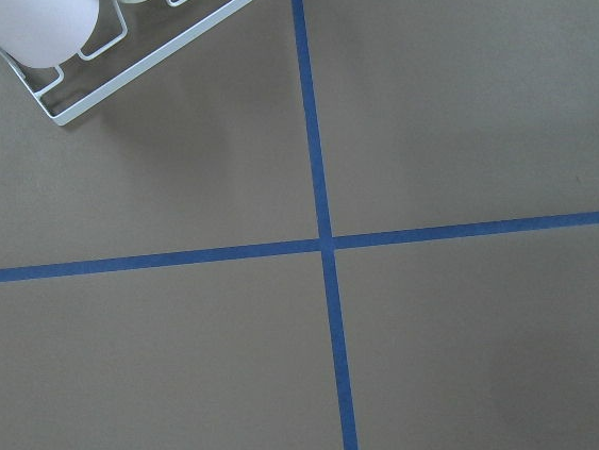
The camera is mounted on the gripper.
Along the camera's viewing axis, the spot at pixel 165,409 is 353 mm out.
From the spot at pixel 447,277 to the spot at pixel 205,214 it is 192 mm.
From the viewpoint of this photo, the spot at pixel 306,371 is 361 mm away.
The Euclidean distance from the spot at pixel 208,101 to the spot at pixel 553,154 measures 285 mm.
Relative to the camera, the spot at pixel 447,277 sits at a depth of 379 mm.
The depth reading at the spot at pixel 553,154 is 404 mm.
